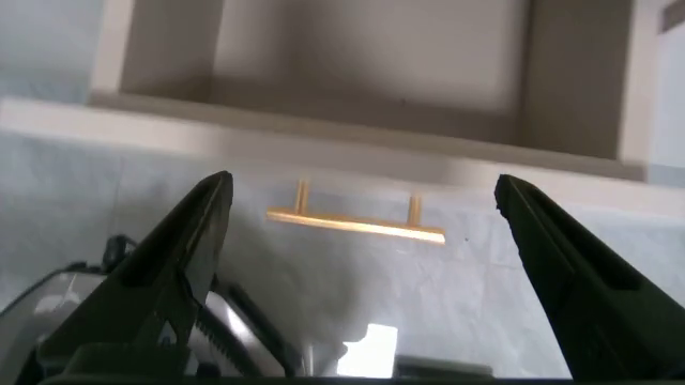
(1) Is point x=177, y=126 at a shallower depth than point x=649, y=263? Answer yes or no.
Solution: Yes.
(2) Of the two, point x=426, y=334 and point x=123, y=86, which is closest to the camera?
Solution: Point x=123, y=86.
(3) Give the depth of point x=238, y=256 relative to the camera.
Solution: 68.8 cm.
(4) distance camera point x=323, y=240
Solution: 68.0 cm.
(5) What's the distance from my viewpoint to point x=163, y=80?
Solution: 29.7 cm.
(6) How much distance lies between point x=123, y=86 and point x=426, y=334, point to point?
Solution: 63.3 cm.
